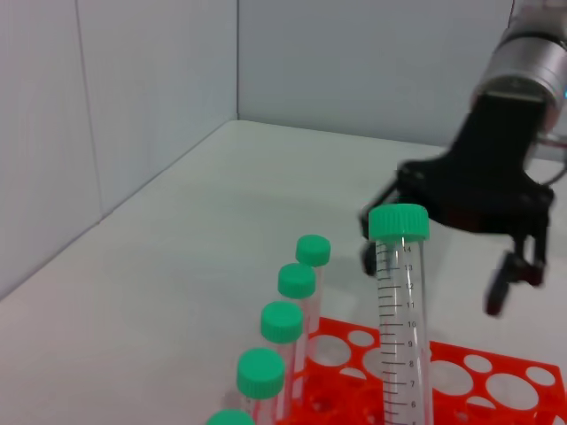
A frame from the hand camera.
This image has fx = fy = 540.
3D distance between pixel column 303, row 199 and pixel column 98, row 394 ... 13.2 inches.
pixel column 222, row 84 observed depth ... 31.5 inches.
pixel column 303, row 199 depth value ... 25.0 inches.
pixel column 222, row 84 to pixel column 339, row 309 dist ... 18.0 inches.
nearer to lens (pixel column 163, row 264 / pixel column 332, row 180) ... Pixel column 163, row 264.
